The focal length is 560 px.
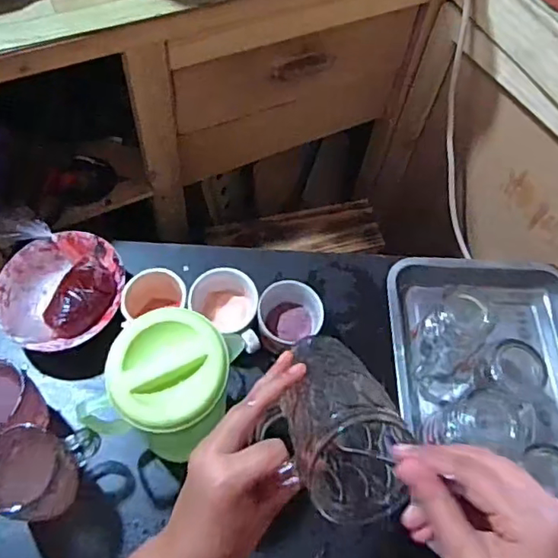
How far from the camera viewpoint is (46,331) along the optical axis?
709mm

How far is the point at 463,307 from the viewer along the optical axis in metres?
0.675

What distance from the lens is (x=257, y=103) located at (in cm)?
83.7

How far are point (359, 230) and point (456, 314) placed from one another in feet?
1.106

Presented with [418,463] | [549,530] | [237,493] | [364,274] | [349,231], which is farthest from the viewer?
[349,231]

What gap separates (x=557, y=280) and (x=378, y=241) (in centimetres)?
29.7

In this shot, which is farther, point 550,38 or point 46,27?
point 550,38

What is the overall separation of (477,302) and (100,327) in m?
0.456

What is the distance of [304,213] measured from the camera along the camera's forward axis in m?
1.021

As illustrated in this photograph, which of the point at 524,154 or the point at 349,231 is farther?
the point at 349,231

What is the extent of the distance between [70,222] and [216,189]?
27.7cm

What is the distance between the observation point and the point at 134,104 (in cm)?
72.5

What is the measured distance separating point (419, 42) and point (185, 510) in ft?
2.539

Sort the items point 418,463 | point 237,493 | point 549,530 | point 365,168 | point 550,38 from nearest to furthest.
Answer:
point 549,530 < point 418,463 < point 237,493 < point 550,38 < point 365,168

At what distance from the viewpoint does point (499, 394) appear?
634mm

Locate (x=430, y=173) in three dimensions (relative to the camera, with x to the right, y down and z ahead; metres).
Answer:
(0.288, -0.203, 1.035)

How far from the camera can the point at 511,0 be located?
69.9cm

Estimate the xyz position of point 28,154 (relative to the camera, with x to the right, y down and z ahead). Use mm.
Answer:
(-370, -187, 804)

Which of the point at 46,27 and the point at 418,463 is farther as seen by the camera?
the point at 46,27

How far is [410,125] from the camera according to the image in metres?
1.028

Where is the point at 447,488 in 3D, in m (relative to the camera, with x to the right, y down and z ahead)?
(0.091, 0.108, 0.326)

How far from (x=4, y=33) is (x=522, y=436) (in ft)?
2.325

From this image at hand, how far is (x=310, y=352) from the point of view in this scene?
455 mm
